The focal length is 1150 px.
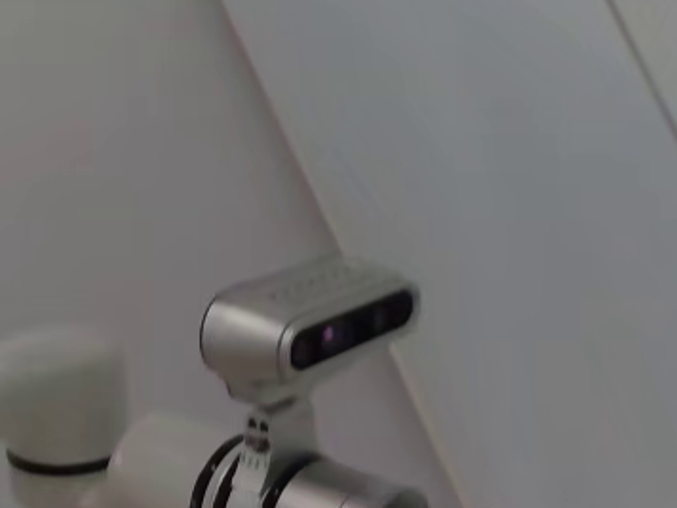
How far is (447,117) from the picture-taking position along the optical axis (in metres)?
0.887

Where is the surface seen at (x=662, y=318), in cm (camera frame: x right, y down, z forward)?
(22.1, 4.4, 78.4)

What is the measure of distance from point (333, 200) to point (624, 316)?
0.312 m

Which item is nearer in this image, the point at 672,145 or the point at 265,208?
the point at 672,145

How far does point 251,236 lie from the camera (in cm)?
103.5

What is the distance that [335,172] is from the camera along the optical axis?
1013 millimetres

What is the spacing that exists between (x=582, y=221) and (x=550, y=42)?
4.94 inches

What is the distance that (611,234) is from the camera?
0.798m

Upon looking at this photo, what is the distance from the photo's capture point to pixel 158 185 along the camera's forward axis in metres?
1.017

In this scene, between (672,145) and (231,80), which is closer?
(672,145)

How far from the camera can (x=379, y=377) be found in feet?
3.374

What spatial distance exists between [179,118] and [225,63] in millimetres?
70

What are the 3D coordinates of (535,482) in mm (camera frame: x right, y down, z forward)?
(161, 187, 932)

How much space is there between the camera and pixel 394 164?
3.114ft

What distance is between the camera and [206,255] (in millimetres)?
1017

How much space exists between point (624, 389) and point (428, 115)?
257 mm

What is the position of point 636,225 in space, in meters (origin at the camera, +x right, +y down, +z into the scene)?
(0.201, -0.019, 0.780)

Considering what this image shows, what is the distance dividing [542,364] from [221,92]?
0.390m

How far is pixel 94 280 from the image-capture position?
978mm

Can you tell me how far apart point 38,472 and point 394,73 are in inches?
18.37
